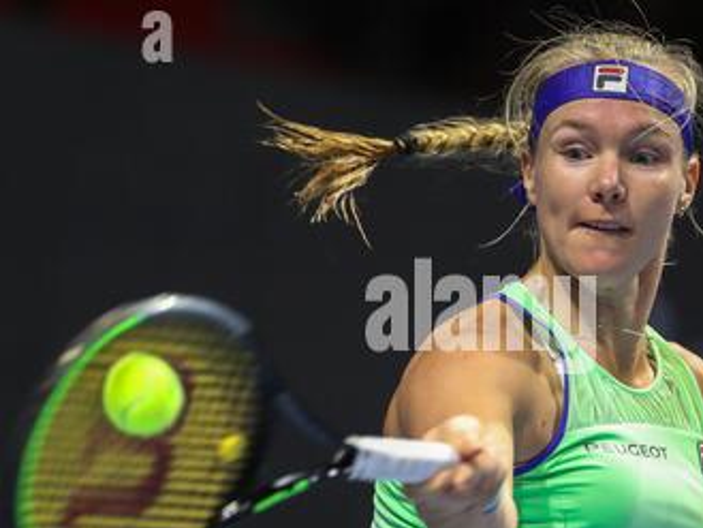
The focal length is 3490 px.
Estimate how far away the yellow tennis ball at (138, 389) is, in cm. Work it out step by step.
Opposite edges: (142, 352), (142, 438)
Physical size: about 10.5 cm
Size in pixels = 438 - 352 = 86 px
Depth = focal length * physical size / size in pixels = 3490 * 10.5 / 86 = 426.1 cm
